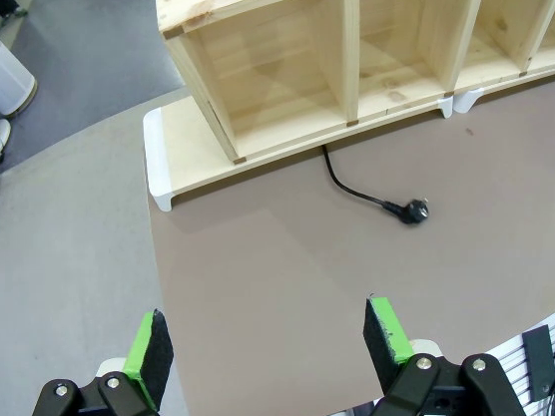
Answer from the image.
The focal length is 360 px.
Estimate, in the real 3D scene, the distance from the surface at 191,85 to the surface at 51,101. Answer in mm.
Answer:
Roughly 2319 mm.
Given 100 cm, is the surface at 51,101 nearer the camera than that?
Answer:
No.
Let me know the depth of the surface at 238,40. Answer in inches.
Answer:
Depth: 22.3 in.
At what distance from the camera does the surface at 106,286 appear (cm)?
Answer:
152.6 cm.
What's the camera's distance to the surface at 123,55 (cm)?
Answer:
Estimated at 210.2 cm.
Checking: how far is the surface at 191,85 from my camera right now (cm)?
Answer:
The surface at 191,85 sits about 40.1 cm away.
